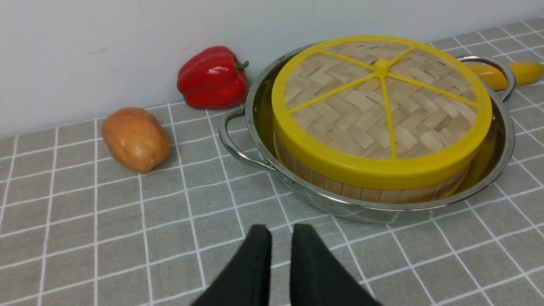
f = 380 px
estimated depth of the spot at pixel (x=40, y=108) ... 48.3 cm
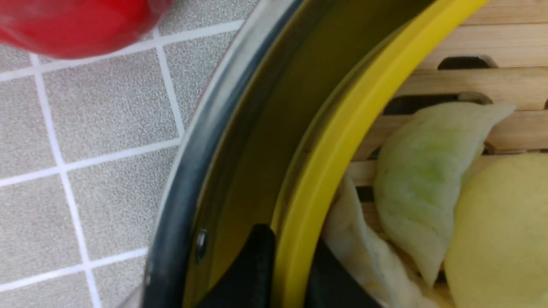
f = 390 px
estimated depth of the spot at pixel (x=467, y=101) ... 11.9 cm
